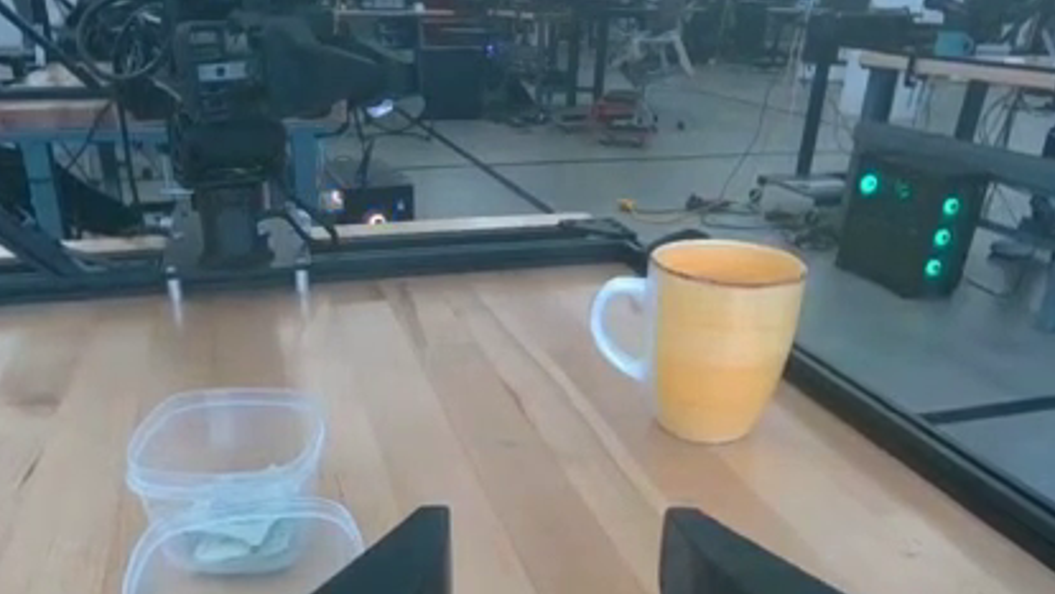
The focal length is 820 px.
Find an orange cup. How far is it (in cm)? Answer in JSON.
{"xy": [719, 291], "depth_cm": 44.6}
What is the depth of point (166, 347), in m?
0.627
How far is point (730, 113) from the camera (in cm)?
501.8
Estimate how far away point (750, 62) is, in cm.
499.9
